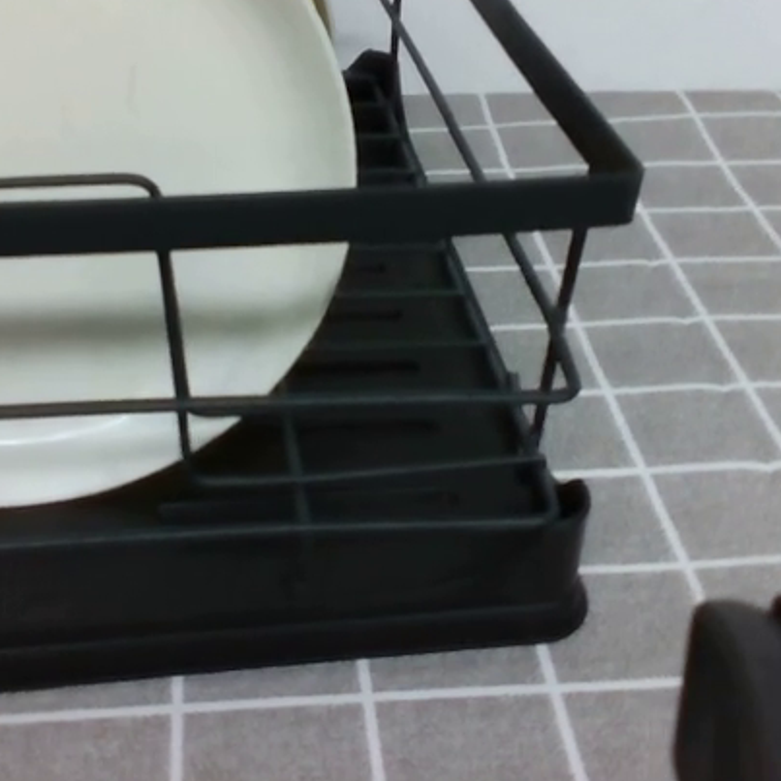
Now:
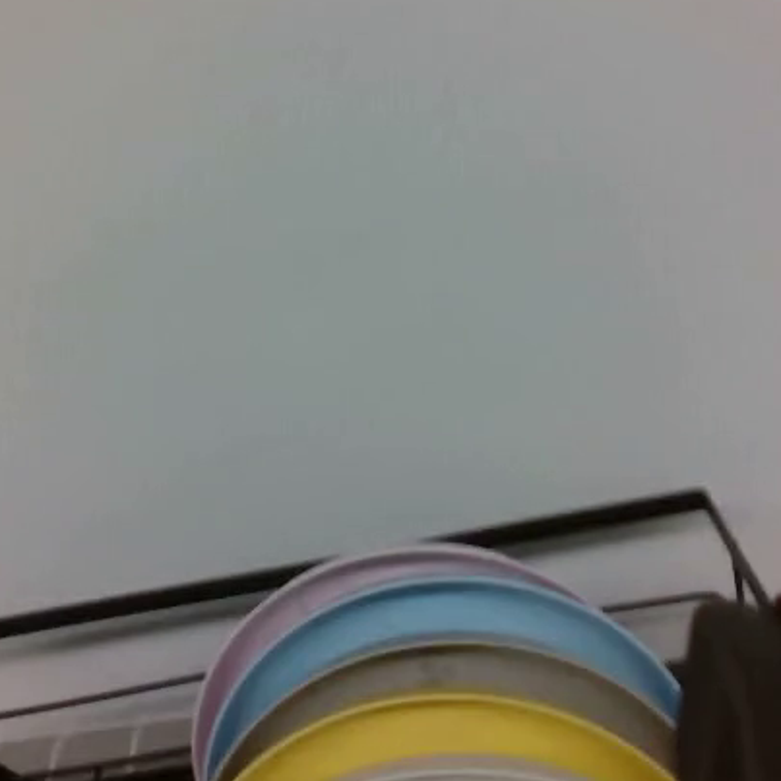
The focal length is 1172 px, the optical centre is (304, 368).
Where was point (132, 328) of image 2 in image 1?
out of view
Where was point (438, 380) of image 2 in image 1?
out of view
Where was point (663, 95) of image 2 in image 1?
out of view
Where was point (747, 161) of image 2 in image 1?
out of view
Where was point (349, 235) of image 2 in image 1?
out of view
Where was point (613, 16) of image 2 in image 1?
out of view
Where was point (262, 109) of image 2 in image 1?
out of view
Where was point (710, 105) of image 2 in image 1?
out of view
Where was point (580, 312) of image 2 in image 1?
out of view
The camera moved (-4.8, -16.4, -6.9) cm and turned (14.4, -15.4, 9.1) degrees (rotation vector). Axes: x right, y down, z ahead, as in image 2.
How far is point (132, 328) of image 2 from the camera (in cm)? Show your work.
Match in image 1: out of view, so can't triangulate
Estimated depth ≈ 55.9 cm
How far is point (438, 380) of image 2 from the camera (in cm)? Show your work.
Match in image 1: out of view, so can't triangulate
Estimated depth ≈ 56.7 cm
